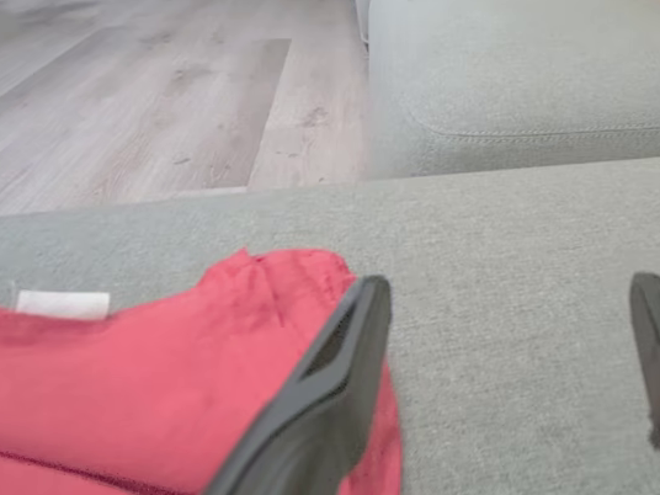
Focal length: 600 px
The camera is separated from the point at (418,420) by 0.199 m.
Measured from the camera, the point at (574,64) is 0.599 m away.
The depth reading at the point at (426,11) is 0.883 m.
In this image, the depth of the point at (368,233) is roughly 0.314 m.
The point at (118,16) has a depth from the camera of 2.701 m.
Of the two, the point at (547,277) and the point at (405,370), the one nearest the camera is the point at (405,370).
